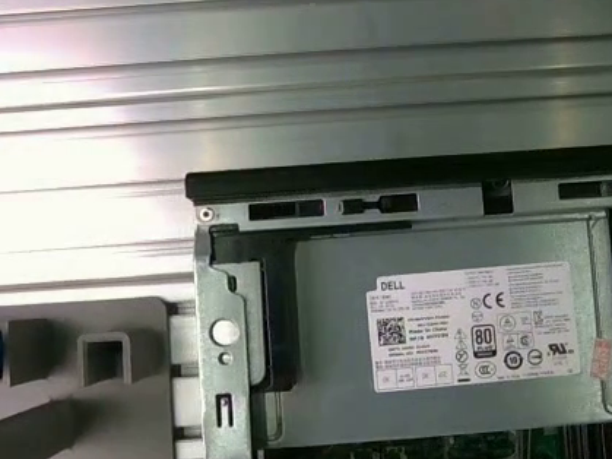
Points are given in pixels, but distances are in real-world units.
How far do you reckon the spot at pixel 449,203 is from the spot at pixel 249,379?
Approximately 9.4 cm.

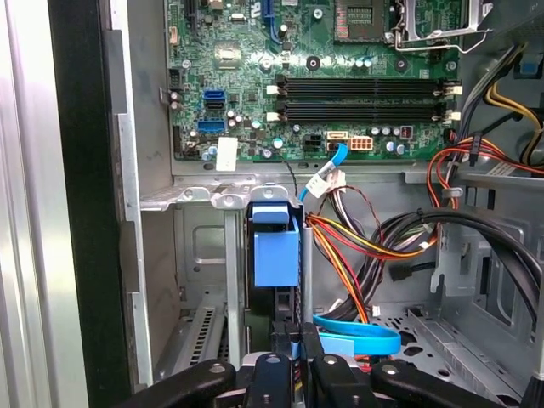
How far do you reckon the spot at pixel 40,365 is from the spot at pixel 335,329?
Approximately 30.6 cm.

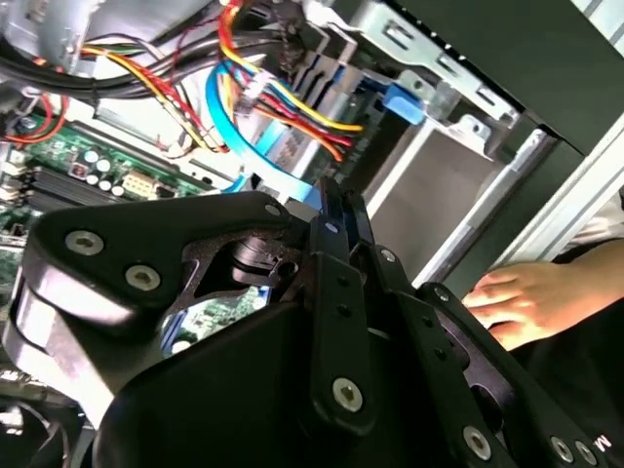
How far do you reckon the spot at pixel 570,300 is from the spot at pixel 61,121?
Approximately 50.5 cm.

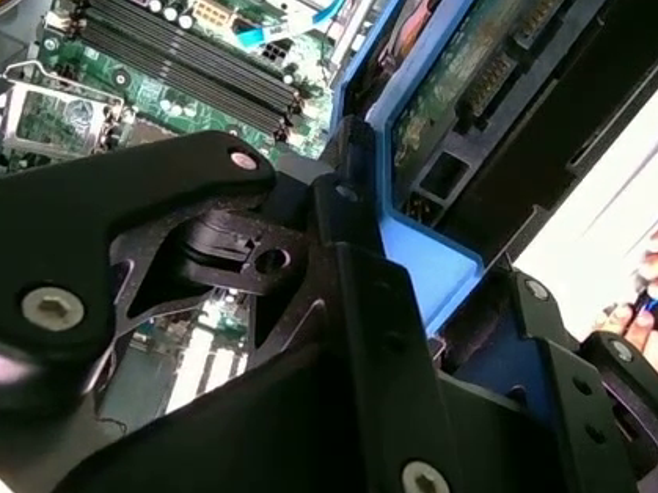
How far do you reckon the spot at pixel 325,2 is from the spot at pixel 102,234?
Approximately 31.7 cm.

